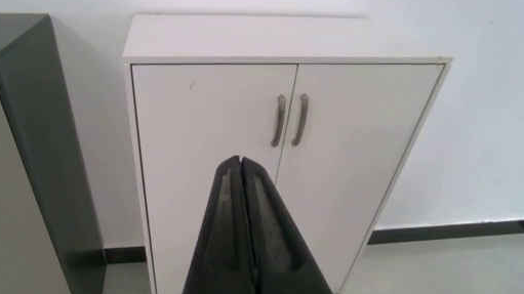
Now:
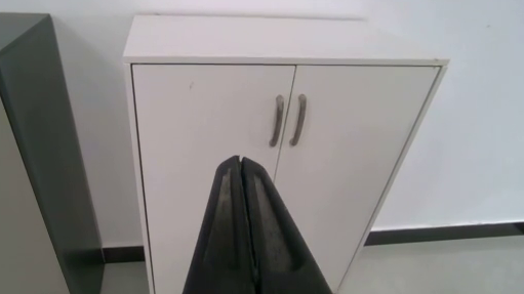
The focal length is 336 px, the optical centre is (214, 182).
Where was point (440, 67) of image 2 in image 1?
[444, 64]
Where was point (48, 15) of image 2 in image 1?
[47, 16]
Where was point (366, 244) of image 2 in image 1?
[369, 243]
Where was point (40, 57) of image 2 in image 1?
[39, 58]
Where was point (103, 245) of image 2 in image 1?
[104, 246]
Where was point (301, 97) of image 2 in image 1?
[303, 97]
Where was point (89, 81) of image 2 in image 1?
[89, 81]
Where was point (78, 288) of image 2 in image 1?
[79, 289]
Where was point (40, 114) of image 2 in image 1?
[40, 115]
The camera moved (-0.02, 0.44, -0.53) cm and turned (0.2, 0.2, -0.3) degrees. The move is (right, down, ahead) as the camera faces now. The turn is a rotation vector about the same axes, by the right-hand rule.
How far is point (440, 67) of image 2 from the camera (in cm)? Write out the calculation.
Same point in image 1: (444, 64)
Lens distortion: small
With the camera's turn undone = (444, 64) rotated by (-0.2, -0.2, 0.3) degrees = (443, 67)
Shift in x = 443 - 440 = 3 px, too small to triangulate
Estimated depth ≈ 60.8 cm
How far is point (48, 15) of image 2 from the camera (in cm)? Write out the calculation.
Same point in image 1: (47, 16)
Lens distortion: small
With the camera's turn undone = (47, 16) rotated by (-0.2, -0.2, 0.3) degrees = (47, 16)
Shift in x = 47 - 48 = -1 px, too small to triangulate
Estimated depth ≈ 71.3 cm
